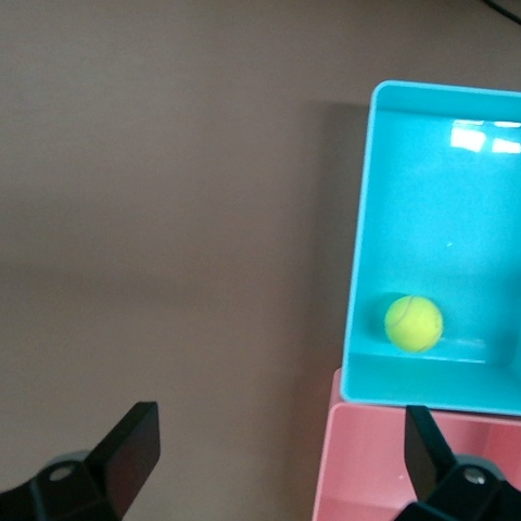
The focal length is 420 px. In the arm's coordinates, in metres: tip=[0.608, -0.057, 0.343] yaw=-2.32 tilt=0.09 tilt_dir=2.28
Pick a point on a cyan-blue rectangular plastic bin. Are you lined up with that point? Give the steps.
Cyan-blue rectangular plastic bin: pixel (490, 189)
Spot straight below the gripper: (304, 250)
Gap right in the picture ≈ 0.221 m
Gap up in the picture ≈ 0.071 m
Picture right, in the arm's axes = (cos(yaw), sin(yaw)) = (cos(-2.32), sin(-2.32)) = (-0.681, -0.732)
Picture up, in the arm's axes = (-sin(yaw), cos(yaw)) = (0.732, -0.681)
Move = gap right × picture right + gap up × picture up = 0.221 × (-0.681, -0.732) + 0.071 × (0.732, -0.681) = (-0.099, -0.210) m
New position = tip + move = (0.608, -0.057) + (-0.099, -0.210) = (0.509, -0.267) m
Distance to move = √((-0.099)² + (-0.210)²) = 0.232 m
Lined up (within 0.02 m)? 0.232 ≥ 0.02, so no
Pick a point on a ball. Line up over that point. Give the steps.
Ball: pixel (413, 317)
Spot straight below the gripper: (304, 250)
Gap right in the picture ≈ 0.121 m
Gap up in the picture ≈ -0.069 m
Picture right, in the arm's axes = (cos(yaw), sin(yaw)) = (cos(-2.32), sin(-2.32)) = (-0.681, -0.732)
Picture up, in the arm's axes = (-sin(yaw), cos(yaw)) = (0.732, -0.681)
Move = gap right × picture right + gap up × picture up = 0.121 × (-0.681, -0.732) + (-0.069) × (0.732, -0.681) = (-0.133, -0.042) m
New position = tip + move = (0.608, -0.057) + (-0.133, -0.042) = (0.475, -0.099) m
Distance to move = √((-0.133)² + (-0.042)²) = 0.139 m
Lined up already (within 0.02 m)? 0.139 ≥ 0.02, so no
